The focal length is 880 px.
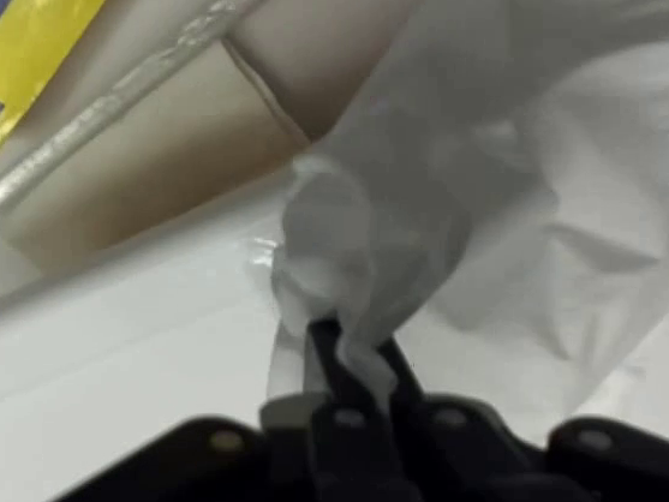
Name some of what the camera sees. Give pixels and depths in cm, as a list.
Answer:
- crumpled white tissue (562,181): 17.2 cm

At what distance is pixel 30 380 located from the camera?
0.788ft

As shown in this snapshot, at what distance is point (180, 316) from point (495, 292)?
0.094 meters

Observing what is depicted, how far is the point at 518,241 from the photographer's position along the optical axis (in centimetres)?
17.0

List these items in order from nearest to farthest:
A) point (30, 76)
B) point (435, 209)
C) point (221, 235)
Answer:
1. point (435, 209)
2. point (221, 235)
3. point (30, 76)

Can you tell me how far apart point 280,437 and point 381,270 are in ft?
0.143

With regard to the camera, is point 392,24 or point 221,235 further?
point 392,24

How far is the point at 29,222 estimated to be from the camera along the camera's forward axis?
33.8 centimetres

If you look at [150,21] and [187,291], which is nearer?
[187,291]

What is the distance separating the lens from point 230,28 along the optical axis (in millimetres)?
311

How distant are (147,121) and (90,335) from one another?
11.2 cm

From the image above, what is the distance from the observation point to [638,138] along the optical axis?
17.5 centimetres

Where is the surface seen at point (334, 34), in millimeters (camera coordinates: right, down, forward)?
(-1, -76, 318)

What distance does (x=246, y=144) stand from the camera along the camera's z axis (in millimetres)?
327

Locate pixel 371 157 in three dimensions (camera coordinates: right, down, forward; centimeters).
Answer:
(0.7, -1.8, 17.4)

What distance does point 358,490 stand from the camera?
0.338ft

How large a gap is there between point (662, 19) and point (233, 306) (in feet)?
0.385

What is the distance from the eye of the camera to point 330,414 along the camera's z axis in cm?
12.9
